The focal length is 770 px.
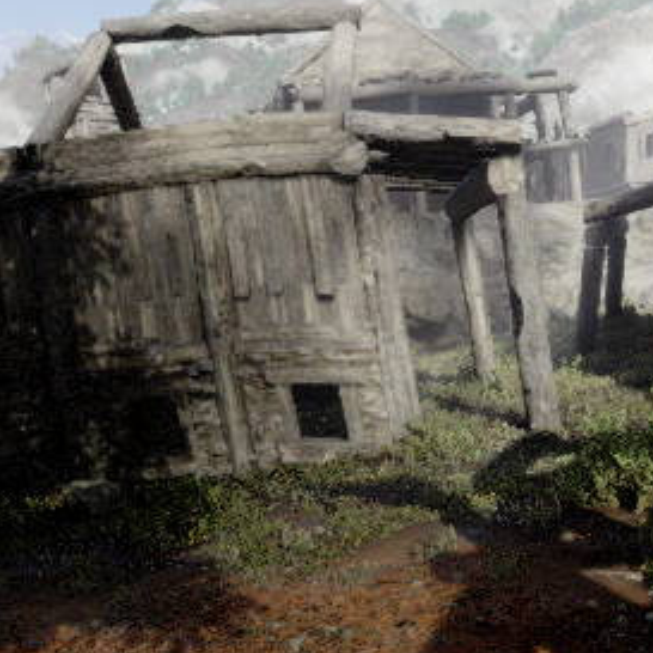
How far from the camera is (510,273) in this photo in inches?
443

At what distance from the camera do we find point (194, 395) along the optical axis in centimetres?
1139

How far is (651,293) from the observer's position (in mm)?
26937

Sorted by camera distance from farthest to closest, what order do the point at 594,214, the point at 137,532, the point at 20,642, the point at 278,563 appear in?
the point at 594,214, the point at 137,532, the point at 278,563, the point at 20,642

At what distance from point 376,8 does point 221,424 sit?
26855mm

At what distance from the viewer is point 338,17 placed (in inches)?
617

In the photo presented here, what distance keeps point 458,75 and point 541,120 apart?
17.7 ft

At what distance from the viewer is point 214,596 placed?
21.4ft

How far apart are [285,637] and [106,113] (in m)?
35.6

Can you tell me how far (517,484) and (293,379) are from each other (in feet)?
13.4

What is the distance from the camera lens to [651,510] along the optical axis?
707 centimetres

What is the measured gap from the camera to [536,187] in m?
42.6

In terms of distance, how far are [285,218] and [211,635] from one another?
690cm

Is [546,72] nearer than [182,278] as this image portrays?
No

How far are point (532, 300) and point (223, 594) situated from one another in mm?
6570

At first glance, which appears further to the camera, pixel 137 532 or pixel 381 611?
pixel 137 532

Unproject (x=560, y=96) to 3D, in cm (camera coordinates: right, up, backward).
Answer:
(939, 892, -3342)

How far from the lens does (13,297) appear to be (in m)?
11.5

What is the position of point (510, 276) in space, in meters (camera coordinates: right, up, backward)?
(2.60, 0.64, -11.25)

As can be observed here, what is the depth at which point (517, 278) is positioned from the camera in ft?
36.6

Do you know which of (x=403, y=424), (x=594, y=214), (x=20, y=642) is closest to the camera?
(x=20, y=642)

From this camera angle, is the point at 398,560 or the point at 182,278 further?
the point at 182,278

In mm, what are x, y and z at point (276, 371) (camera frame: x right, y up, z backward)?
(-743, -705, -11253)
